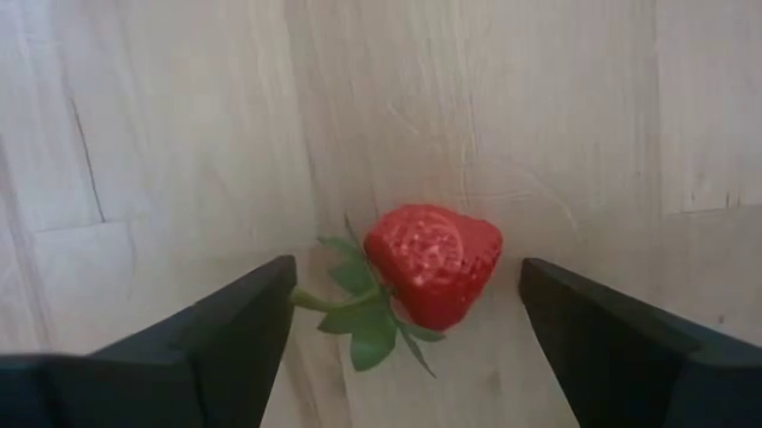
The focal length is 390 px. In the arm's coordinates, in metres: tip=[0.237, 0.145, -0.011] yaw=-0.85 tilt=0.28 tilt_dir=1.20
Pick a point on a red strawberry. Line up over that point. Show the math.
Red strawberry: pixel (431, 264)
Spot straight below the gripper: (416, 278)
Gap right in the picture ~ 0.004 m
Gap up in the picture ~ 0.009 m
Picture right, in the arm's axes = (cos(yaw), sin(yaw)) = (cos(-0.85), sin(-0.85)) = (0.660, -0.751)
Picture up, in the arm's axes = (-sin(yaw), cos(yaw)) = (0.751, 0.660)
Move = gap right * picture right + gap up * picture up = 0.004 * (0.660, -0.751) + 0.009 * (0.751, 0.660) = (0.009, 0.003) m
Goal = tip + move = (0.237, 0.145) + (0.009, 0.003) = (0.246, 0.148) m
Length of the move = sqrt(0.009**2 + 0.003**2) = 0.009 m
Already lined up (within 0.02 m)? 0.009 < 0.02, so yes
